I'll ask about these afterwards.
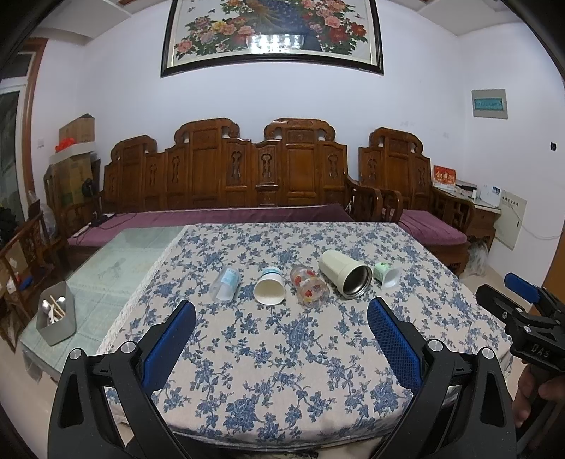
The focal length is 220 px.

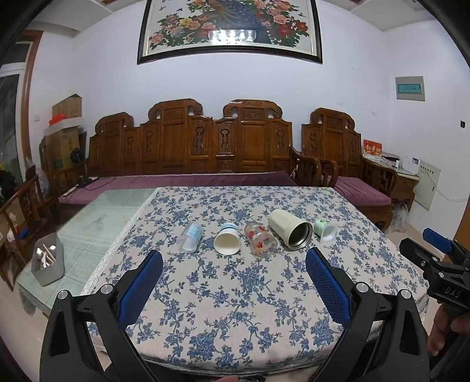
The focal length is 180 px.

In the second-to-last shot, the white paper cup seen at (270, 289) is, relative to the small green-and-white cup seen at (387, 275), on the left.
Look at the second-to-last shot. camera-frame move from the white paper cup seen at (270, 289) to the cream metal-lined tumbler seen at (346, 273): 16.9 centimetres right, 3.5 centimetres up and 0.6 centimetres back
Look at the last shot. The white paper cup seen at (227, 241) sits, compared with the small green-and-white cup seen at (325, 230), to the left in the photo.
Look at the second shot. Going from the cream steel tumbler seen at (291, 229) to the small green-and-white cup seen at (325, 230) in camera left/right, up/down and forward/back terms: 13.3 centimetres right, 1.5 centimetres down and 4.7 centimetres forward.
